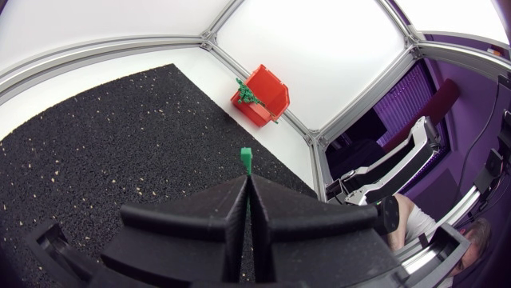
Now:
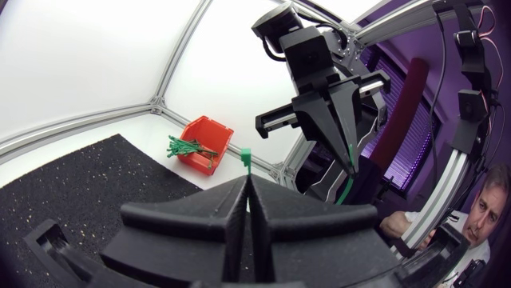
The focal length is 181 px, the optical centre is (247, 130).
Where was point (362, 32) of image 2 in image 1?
[426, 43]
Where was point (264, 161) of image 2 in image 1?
[303, 124]
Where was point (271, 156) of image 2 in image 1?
[310, 121]
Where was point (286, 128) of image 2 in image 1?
[332, 99]
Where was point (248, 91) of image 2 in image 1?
[308, 53]
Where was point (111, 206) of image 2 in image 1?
[173, 152]
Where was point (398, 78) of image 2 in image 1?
[427, 87]
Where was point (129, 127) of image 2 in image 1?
[180, 58]
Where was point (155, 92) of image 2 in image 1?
[209, 27]
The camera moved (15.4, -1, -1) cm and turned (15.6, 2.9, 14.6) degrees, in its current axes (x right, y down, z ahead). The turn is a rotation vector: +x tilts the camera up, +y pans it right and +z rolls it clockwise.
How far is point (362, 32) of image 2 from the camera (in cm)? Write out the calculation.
Same point in image 1: (426, 43)
Lens distortion: too large to triangulate
Estimated depth ~ 55.3 cm
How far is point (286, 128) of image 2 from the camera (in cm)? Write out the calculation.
Same point in image 1: (332, 99)
Lens distortion: too large to triangulate
Estimated depth ~ 81.8 cm
